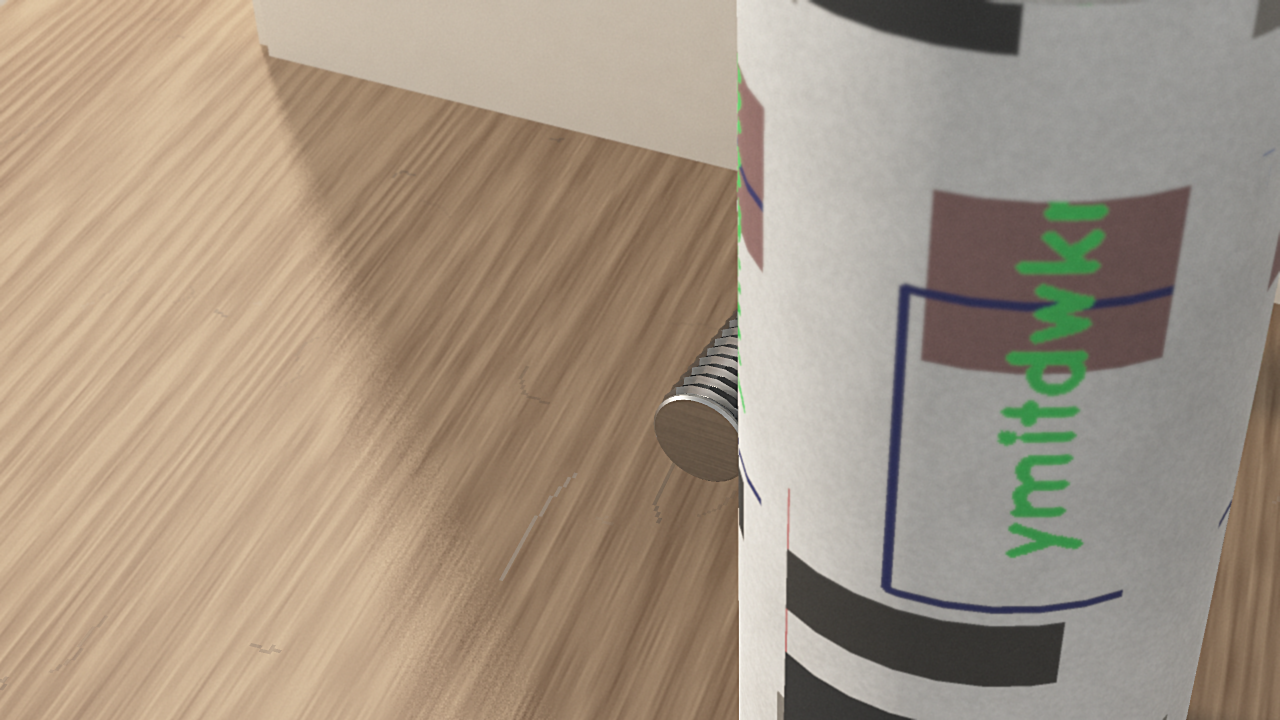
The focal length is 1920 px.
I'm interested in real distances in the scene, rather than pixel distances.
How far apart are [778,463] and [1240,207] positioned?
5.3 cm

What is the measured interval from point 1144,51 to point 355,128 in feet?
0.84

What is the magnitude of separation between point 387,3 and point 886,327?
23.8 centimetres

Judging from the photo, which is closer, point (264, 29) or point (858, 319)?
point (858, 319)

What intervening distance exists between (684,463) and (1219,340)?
4.66 inches

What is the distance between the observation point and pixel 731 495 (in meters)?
0.30

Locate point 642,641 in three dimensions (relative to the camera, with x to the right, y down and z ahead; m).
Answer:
(0.000, 0.040, 0.273)

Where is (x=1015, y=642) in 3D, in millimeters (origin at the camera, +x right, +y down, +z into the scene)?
(37, 28, 190)

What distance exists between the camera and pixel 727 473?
0.28 meters

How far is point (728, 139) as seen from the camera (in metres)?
0.37

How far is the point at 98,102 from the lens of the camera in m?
0.40

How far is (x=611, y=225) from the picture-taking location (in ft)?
1.17

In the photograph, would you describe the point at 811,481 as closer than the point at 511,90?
Yes

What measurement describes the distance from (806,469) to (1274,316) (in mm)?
167

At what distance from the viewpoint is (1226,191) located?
0.16 metres

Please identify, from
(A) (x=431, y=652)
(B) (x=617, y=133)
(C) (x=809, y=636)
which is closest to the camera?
(C) (x=809, y=636)

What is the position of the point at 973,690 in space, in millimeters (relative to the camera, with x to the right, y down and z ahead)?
(34, 33, 195)

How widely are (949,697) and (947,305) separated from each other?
4.9 cm

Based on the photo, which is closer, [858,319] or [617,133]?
[858,319]

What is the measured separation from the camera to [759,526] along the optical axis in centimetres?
20.4

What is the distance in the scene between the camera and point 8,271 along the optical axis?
0.35 metres

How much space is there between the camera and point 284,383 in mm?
322

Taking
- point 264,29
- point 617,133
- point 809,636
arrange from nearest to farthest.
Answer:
point 809,636, point 617,133, point 264,29
